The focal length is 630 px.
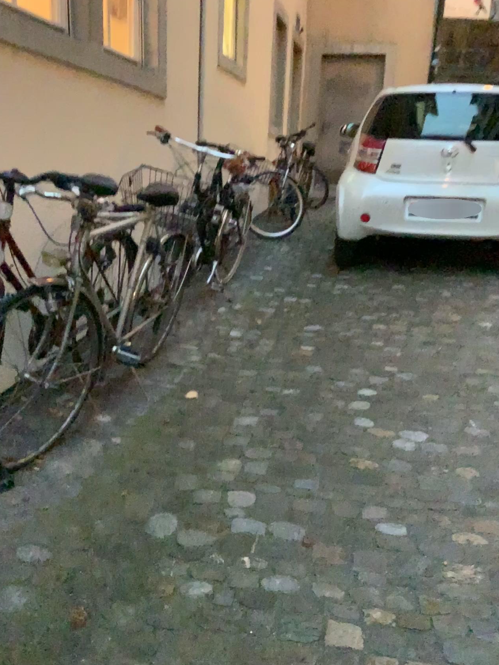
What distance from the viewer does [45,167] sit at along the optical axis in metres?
2.68

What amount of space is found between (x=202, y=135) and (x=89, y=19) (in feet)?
5.78

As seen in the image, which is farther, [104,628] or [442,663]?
[104,628]

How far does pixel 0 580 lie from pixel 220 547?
0.61 metres

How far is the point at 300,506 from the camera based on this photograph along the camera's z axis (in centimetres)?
207

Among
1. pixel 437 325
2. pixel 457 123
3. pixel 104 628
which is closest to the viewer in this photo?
pixel 104 628

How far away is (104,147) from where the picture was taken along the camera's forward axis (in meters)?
3.28

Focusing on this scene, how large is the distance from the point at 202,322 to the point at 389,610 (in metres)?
2.44

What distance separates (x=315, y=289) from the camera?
182 inches

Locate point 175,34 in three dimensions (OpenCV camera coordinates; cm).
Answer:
(-50, -200, 423)

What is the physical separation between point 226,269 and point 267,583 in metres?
3.18

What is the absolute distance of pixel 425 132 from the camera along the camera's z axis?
4921 millimetres

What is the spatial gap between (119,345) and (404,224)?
9.79 ft

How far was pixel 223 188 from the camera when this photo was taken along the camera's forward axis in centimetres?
438

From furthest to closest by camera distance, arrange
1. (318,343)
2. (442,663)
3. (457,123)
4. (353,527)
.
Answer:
(457,123) > (318,343) > (353,527) > (442,663)

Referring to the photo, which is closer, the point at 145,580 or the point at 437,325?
the point at 145,580

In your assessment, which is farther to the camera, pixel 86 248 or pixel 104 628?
pixel 86 248

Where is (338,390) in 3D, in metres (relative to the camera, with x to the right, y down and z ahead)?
(0.41, 0.27, 2.92)

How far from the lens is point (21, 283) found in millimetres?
2568

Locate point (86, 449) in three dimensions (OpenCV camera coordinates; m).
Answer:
(-0.61, 0.44, 2.38)

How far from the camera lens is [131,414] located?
267cm

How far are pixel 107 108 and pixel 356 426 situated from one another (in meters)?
2.09

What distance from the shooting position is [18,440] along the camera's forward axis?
2.38 meters
